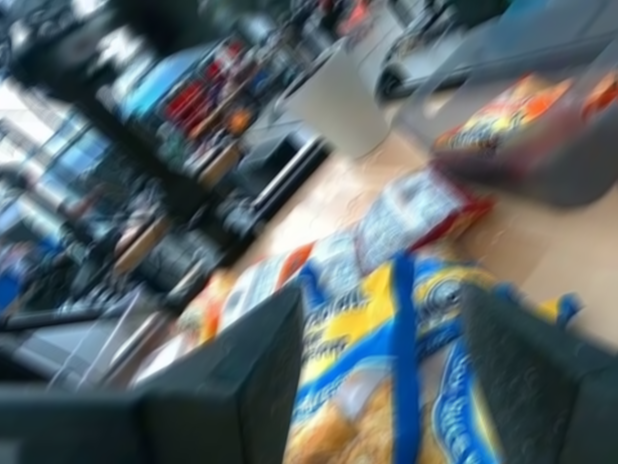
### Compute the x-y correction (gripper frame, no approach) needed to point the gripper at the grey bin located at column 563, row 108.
123 millimeters to the right and 36 millimeters up.

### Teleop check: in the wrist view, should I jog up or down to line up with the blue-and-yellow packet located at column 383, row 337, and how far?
That's 68 millimeters down, gripper frame.

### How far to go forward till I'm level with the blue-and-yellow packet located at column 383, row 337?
82 millimeters or so.

